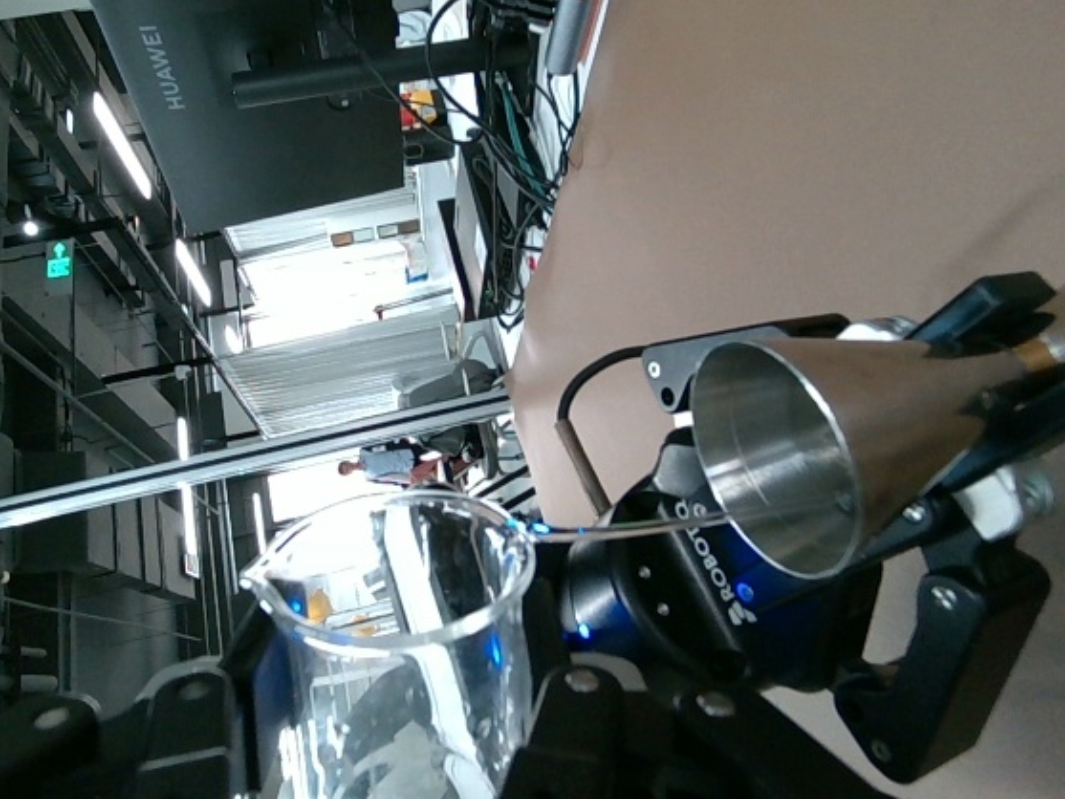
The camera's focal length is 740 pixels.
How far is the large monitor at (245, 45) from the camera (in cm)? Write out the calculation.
True size ≈ 31.1 cm
Opposite edges: (113, 57), (395, 33)
Size in pixels = √((395 - 113)² + (57 - 33)²) = 283 px
Distance from the camera = focal length × true size / size in pixels = 740 × 31.1 / 283 = 81.3 cm
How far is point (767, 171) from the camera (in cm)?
40.4
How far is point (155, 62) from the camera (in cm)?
81.1
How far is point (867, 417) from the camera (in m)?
0.12
